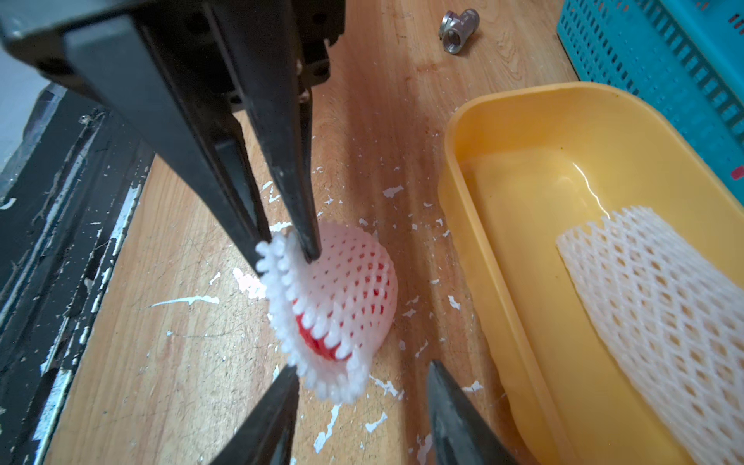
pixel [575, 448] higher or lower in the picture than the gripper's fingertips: lower
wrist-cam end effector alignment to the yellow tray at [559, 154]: 18 cm to the right / 4 cm up
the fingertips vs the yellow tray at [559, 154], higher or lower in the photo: lower
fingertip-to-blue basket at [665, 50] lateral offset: 22 cm to the right
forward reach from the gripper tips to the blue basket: 17 cm
